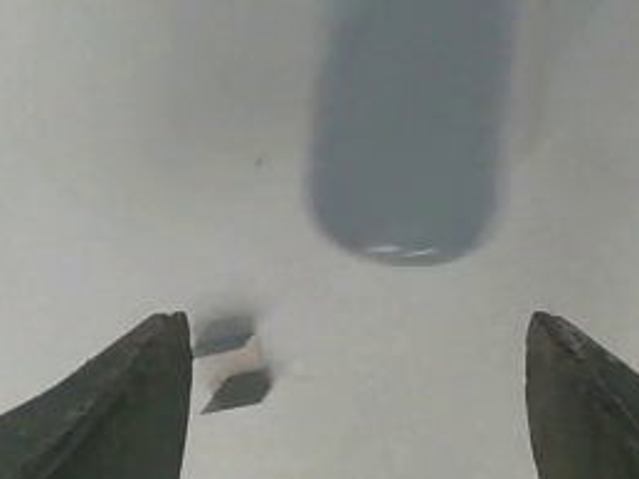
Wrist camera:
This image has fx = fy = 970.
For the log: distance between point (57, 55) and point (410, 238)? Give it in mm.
77 millimetres
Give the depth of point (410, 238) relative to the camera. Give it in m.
0.184 metres
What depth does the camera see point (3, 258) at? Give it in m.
0.206 metres
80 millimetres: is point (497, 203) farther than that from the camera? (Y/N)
Y
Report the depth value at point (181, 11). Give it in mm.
180 millimetres
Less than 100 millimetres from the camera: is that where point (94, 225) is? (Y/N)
N
